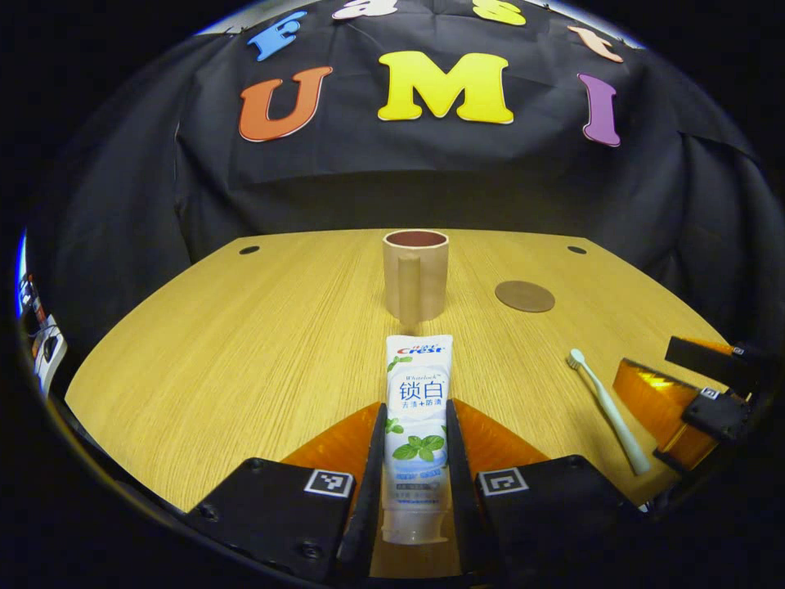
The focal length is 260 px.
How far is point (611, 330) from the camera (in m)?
0.262
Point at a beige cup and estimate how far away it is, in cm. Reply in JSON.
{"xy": [404, 301], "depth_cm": 25.3}
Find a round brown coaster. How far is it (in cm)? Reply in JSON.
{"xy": [527, 297], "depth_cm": 33.0}
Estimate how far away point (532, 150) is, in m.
0.506
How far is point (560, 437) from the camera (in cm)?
15.2
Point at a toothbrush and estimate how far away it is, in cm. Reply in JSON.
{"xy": [574, 361], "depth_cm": 21.3}
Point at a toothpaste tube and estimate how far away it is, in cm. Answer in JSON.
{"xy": [418, 354], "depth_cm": 14.9}
